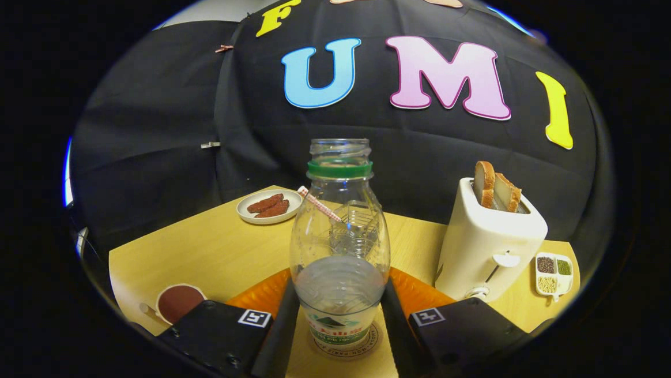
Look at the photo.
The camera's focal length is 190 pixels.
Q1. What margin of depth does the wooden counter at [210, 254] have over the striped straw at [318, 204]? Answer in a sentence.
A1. In this image, the wooden counter at [210, 254] is behind the striped straw at [318, 204] by roughly 234 mm.

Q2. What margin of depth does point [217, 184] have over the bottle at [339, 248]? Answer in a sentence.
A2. In this image, point [217, 184] is behind the bottle at [339, 248] by roughly 822 mm.

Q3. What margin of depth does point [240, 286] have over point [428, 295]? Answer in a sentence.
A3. In this image, point [240, 286] is behind point [428, 295] by roughly 164 mm.

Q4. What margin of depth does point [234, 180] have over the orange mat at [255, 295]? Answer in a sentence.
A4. In this image, point [234, 180] is behind the orange mat at [255, 295] by roughly 821 mm.

